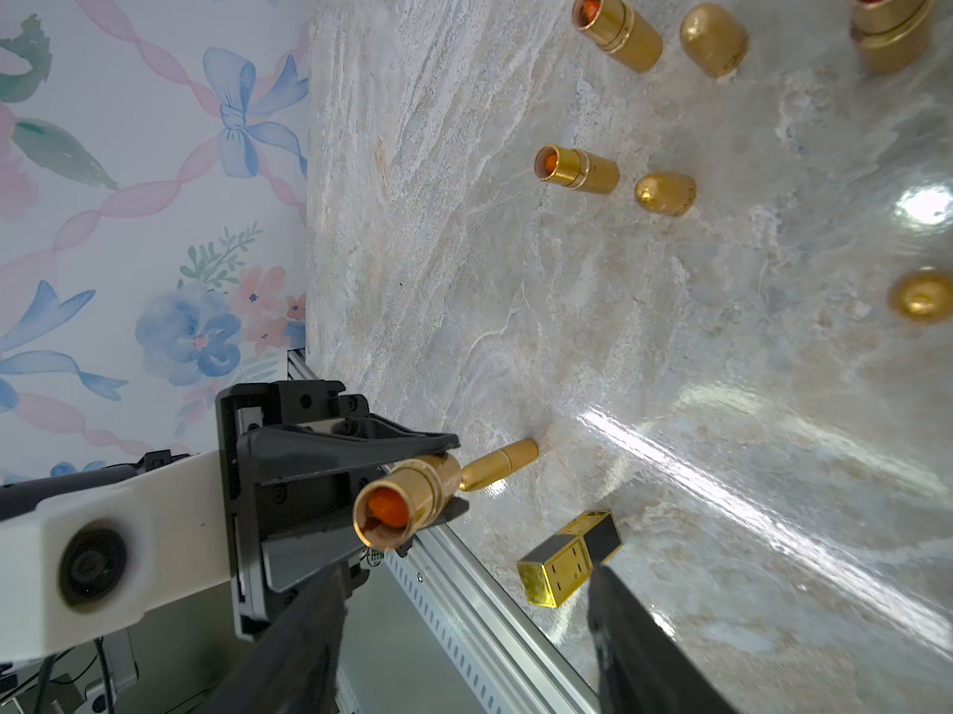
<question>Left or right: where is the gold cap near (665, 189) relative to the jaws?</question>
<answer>right</answer>
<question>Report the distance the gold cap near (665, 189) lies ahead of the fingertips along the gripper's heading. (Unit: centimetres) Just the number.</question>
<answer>14</answer>
